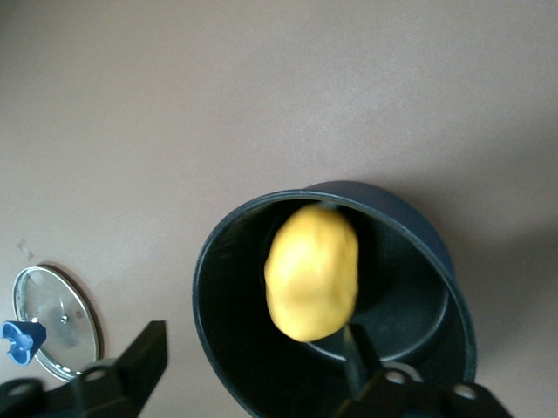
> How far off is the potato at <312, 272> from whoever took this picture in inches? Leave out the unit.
7.7
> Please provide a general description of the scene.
A dark pot containing a yellow, potato-like object rests on a plain greyish-brown surface. To its left lies a clear round lid with a blue piece at its edge. Black gripper fingers are visible along the bottom of the view.
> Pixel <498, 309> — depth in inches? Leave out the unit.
9.0
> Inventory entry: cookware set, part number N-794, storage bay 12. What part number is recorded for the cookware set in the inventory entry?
The recorded part number is N-794.
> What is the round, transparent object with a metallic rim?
A clear pot lid
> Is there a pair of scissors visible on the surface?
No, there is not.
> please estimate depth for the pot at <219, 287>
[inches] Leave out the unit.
9.5
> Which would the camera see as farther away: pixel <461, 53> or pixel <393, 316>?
pixel <393, 316>
